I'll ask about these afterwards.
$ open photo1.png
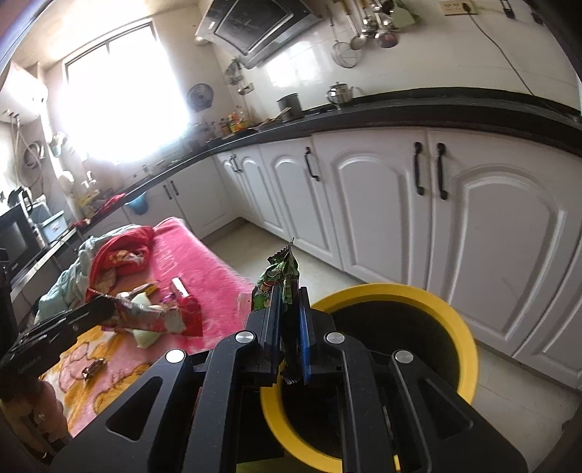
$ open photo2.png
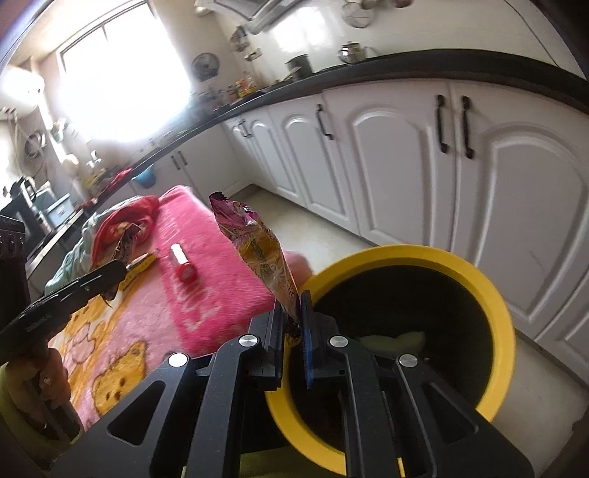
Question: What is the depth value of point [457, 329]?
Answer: 229 mm

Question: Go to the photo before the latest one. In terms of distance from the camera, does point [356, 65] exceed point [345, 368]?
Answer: Yes

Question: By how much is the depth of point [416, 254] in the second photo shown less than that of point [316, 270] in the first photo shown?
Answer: 911 mm

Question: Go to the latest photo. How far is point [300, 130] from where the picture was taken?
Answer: 805 mm

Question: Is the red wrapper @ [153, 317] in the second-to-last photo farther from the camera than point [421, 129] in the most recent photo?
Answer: No

